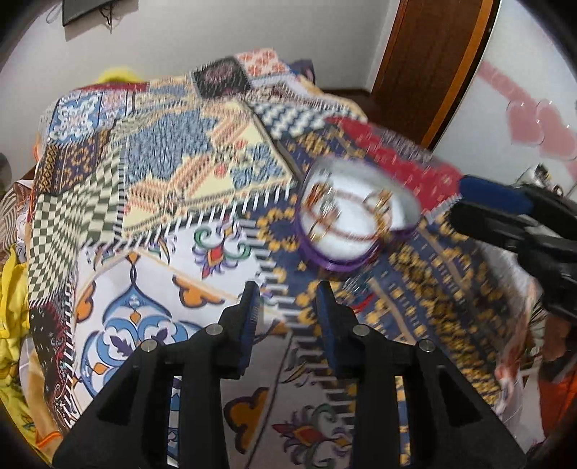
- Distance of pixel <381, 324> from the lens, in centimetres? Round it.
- 13 cm
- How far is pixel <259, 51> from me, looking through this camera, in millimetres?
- 519 mm
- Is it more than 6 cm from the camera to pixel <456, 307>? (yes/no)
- yes
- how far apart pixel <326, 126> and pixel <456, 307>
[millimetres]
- 245 mm
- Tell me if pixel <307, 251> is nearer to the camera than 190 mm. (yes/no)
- yes
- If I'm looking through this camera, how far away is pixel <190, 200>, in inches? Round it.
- 7 in
